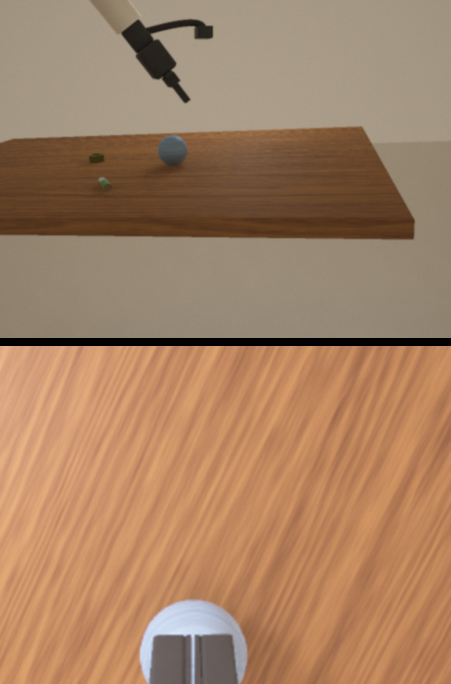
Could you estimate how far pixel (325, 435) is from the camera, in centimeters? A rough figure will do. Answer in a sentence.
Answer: The distance between the camera and pixel (325, 435) comes out to 25 cm.
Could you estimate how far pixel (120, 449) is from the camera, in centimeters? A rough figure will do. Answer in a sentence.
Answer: The distance between the camera and pixel (120, 449) comes out to 24 cm.
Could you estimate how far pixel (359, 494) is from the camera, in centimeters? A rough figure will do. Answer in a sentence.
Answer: The distance between the camera and pixel (359, 494) comes out to 26 cm.
